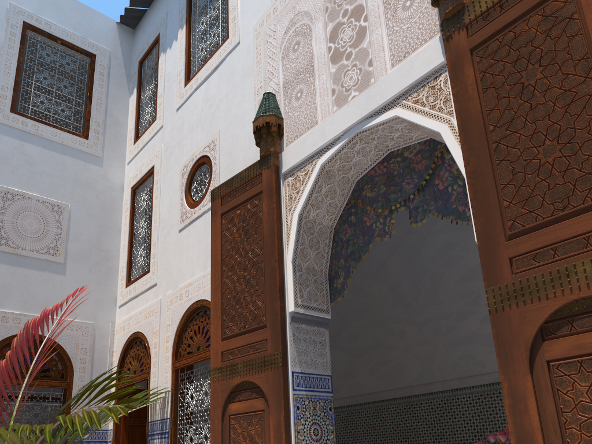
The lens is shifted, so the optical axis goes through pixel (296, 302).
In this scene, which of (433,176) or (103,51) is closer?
(433,176)

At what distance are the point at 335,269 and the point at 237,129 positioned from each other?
4.03ft

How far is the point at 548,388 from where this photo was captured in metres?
1.50

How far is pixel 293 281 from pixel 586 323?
143 cm

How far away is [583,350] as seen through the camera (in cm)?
145

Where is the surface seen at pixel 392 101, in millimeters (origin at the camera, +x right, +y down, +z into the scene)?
(429, -894, 2259)

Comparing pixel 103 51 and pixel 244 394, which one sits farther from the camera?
pixel 103 51

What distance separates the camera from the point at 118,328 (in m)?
4.28

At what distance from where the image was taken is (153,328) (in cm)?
376

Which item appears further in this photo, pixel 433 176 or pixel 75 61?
pixel 75 61

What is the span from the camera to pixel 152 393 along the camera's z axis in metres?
3.30

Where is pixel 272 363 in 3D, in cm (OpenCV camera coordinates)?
(-12, 30, 250)

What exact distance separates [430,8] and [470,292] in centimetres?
269

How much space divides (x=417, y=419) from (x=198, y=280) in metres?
2.47

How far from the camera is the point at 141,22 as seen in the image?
17.0ft

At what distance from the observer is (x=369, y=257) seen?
212 inches

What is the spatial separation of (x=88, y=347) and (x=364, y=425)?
8.84ft

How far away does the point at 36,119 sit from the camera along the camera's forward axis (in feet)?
14.3

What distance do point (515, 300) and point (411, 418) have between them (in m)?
3.25

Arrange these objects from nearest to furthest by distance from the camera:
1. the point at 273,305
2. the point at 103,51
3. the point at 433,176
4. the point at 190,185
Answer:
1. the point at 433,176
2. the point at 273,305
3. the point at 190,185
4. the point at 103,51

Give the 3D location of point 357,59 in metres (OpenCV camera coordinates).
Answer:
(0.30, -1.19, 2.49)

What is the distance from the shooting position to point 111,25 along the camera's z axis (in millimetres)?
5141

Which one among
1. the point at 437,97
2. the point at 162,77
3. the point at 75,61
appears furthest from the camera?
the point at 75,61
